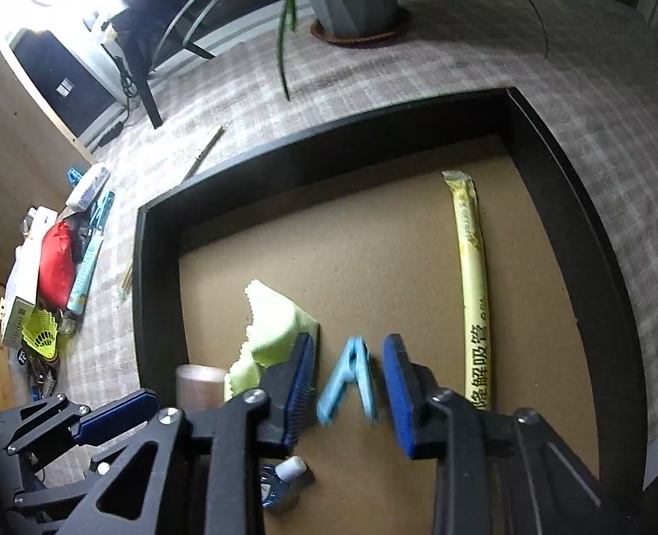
So how far away from us is pixel x=202, y=99 in this picture? Round it. 0.30 m
Distance, pixel x=542, y=53 to pixel x=324, y=217? Round it. 0.35 m
Tell me the distance between the camera and pixel x=324, y=217. Round it. 0.21 m
Depth of pixel x=421, y=40 from the viewer? Round it. 0.25 m
how far is pixel x=425, y=152 from pixel x=334, y=254 in real life
Round it. 0.11 m
For the log: distance between pixel x=202, y=99 and pixel x=340, y=247? Round it. 0.29 m
please estimate depth for pixel x=334, y=254
Round it. 0.20 m
Is pixel x=340, y=247 in excess of 0.09 m from the lens? Write 1 for yes and 0 for no. 1
